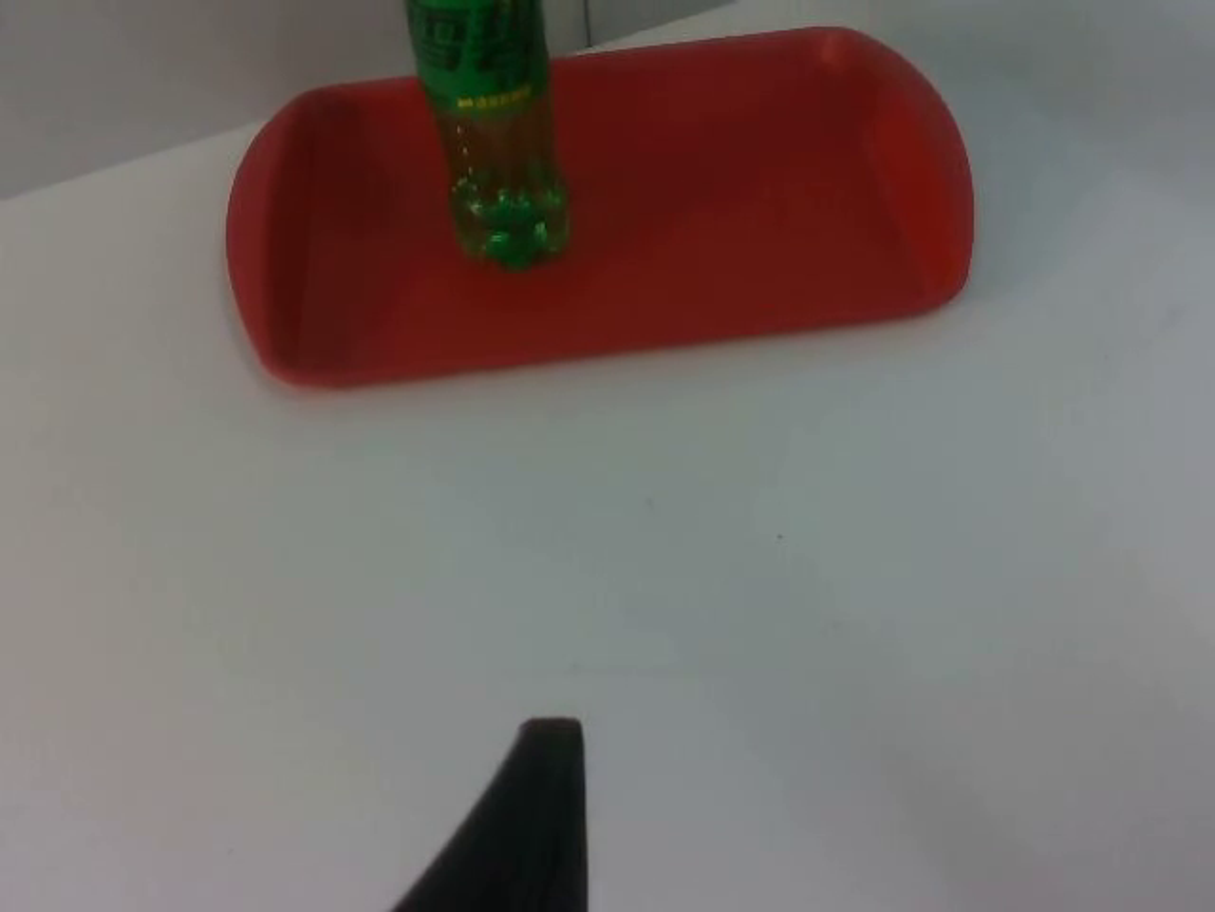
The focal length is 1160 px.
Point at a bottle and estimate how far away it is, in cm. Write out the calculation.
Pixel: (479, 48)
Edges: (441, 137), (552, 122)
Size in pixels = sqrt((552 - 441)^2 + (137 - 122)^2) = 112 px
Physical size: about 5.4 cm
Distance = focal length * physical size / size in pixels = 1160 * 5.4 / 112 = 55.9 cm
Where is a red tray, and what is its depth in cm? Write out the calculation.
Pixel: (769, 181)
Edges: (228, 250), (967, 160)
Size in pixels = sqrt((967 - 228)^2 + (250 - 160)^2) = 744 px
Physical size: about 38.2 cm
Distance = focal length * physical size / size in pixels = 1160 * 38.2 / 744 = 59.6 cm
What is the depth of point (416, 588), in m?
0.491
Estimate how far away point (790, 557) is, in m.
0.488
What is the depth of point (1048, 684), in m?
0.443
